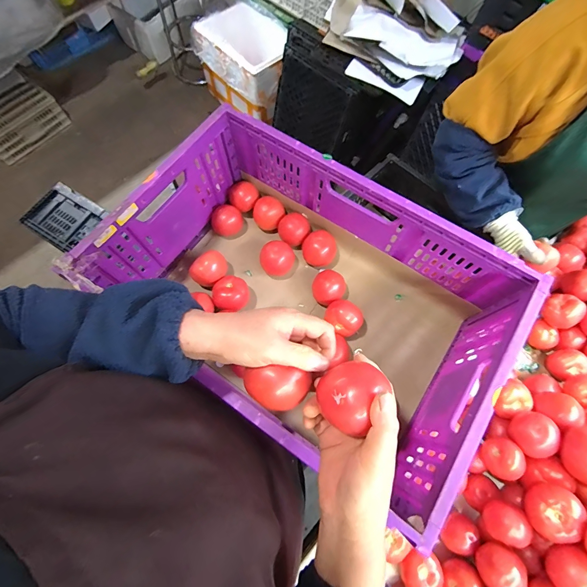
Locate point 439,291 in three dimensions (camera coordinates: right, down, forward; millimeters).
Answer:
(298, -5, 657)

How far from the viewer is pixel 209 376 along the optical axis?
15.77 inches

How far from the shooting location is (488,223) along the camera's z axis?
635 mm

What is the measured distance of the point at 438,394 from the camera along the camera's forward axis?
544 millimetres

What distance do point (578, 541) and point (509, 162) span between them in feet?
2.056

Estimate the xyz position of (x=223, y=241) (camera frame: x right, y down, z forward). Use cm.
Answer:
(-15.6, -11.6, 71.1)

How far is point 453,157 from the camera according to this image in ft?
2.083

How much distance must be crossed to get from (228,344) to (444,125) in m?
0.631

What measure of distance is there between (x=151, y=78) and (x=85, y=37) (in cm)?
40.0

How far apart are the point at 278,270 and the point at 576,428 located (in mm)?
583

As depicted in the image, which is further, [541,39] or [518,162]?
[518,162]

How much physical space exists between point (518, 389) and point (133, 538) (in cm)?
65.3

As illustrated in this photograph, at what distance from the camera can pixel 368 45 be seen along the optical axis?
1180mm

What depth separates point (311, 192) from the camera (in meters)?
0.613

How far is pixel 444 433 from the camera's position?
440mm

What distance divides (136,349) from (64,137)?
7.033 ft

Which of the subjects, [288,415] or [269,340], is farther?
[288,415]

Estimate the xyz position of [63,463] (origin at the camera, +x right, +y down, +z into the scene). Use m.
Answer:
(-0.136, 0.101, 0.189)

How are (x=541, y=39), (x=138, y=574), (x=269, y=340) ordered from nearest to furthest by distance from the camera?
(x=138, y=574), (x=269, y=340), (x=541, y=39)

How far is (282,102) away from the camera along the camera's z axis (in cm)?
147.2

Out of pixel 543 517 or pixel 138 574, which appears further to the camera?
pixel 543 517

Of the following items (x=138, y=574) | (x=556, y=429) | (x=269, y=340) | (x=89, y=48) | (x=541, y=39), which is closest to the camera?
(x=138, y=574)

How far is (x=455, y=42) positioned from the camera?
3.921ft
